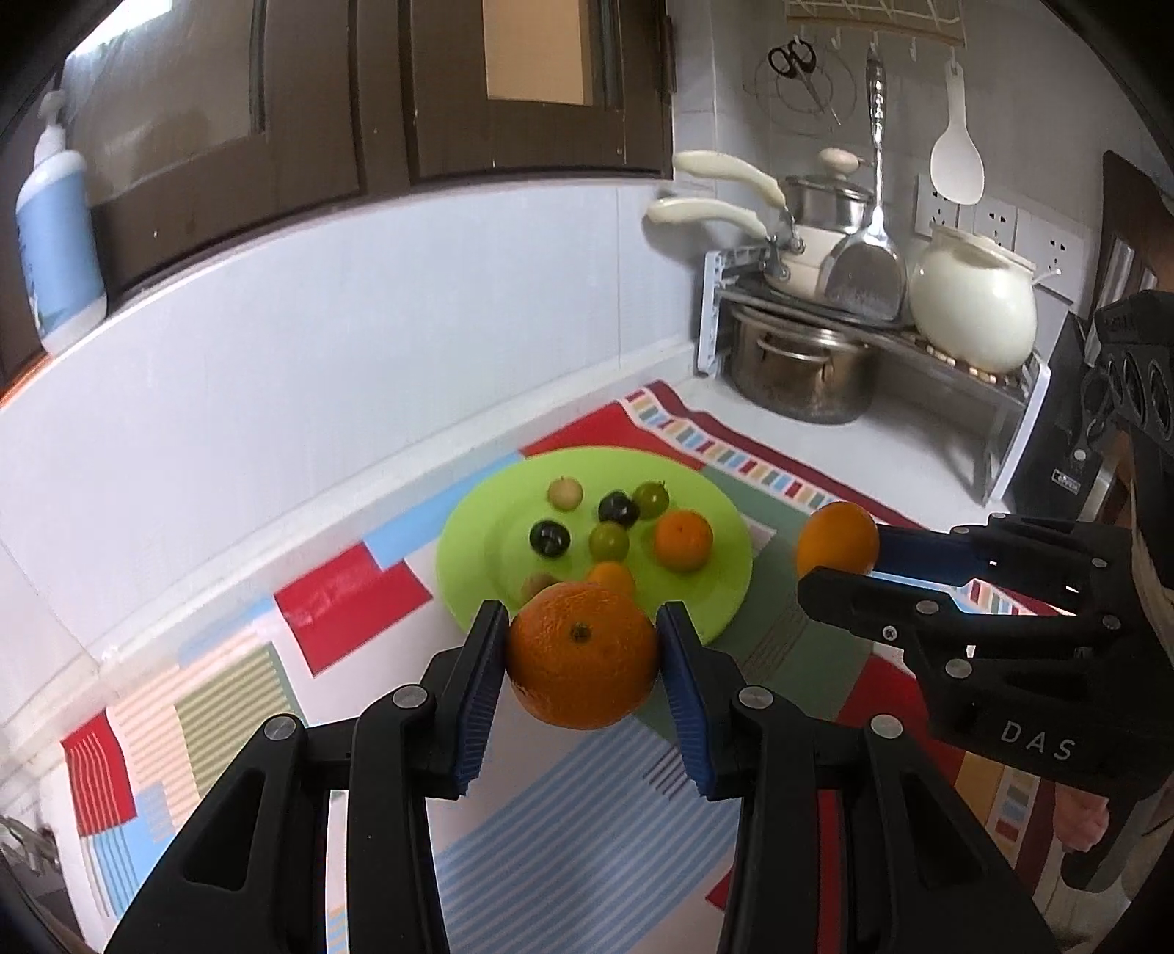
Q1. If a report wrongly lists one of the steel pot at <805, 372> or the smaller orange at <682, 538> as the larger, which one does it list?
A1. the smaller orange

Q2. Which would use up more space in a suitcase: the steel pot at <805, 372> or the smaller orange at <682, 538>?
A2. the steel pot

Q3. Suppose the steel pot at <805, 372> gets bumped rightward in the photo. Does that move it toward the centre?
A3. no

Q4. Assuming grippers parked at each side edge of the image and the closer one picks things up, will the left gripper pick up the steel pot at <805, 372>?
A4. no

